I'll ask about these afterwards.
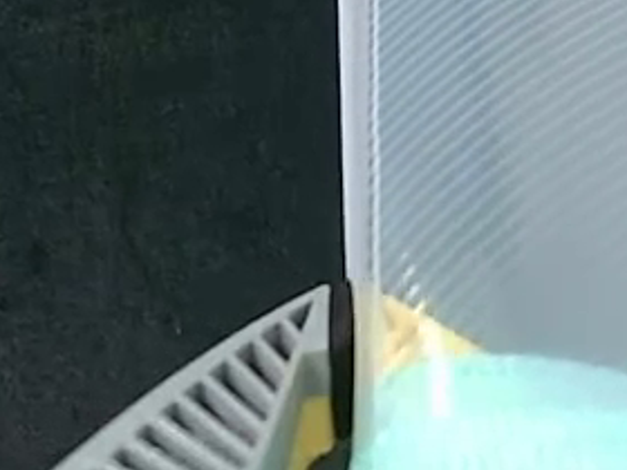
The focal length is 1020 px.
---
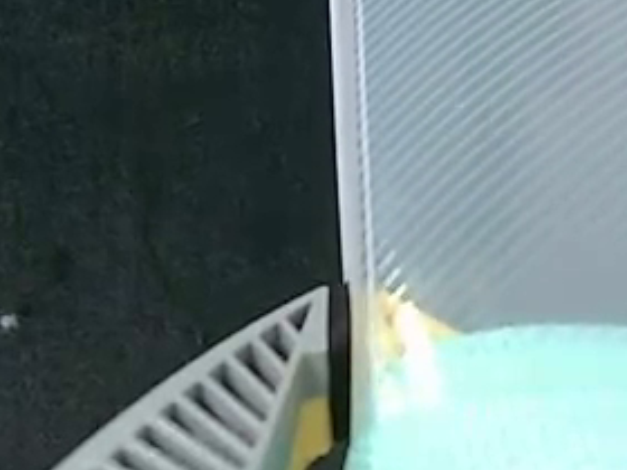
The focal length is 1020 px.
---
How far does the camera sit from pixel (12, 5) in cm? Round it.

25 cm

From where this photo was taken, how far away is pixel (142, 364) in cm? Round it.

25 cm

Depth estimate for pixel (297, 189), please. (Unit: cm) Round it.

24 cm

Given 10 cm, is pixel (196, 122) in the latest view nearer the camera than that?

nope

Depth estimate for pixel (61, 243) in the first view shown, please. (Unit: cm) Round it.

24 cm

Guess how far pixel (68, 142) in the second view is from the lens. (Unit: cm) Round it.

25 cm

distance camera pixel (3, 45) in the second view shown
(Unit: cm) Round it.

25 cm

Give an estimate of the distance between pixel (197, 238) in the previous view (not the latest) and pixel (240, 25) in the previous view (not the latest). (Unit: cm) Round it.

5 cm

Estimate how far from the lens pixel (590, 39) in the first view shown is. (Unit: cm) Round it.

17 cm

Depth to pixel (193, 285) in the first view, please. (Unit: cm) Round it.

24 cm

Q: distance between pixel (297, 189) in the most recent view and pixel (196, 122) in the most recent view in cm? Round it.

3 cm

